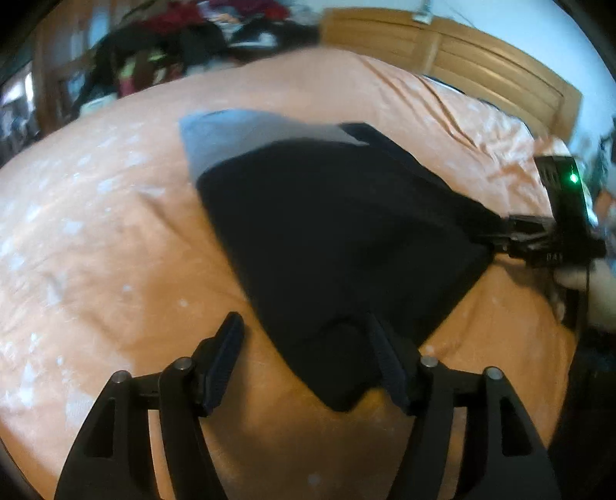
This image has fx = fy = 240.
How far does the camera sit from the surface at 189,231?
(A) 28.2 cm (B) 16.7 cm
(B) 16.7 cm
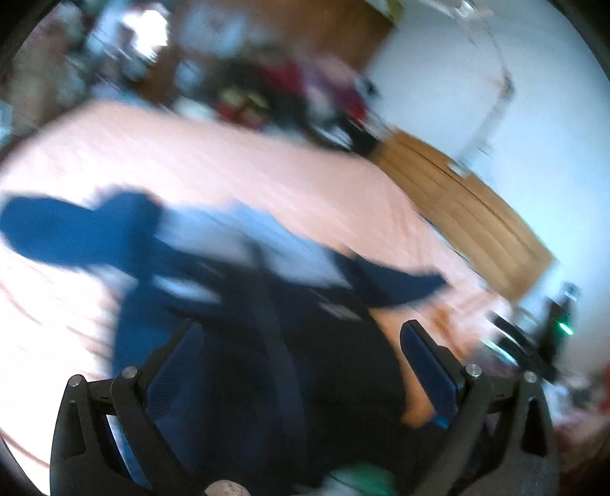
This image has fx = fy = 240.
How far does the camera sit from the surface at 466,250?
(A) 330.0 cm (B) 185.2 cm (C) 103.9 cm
(C) 103.9 cm
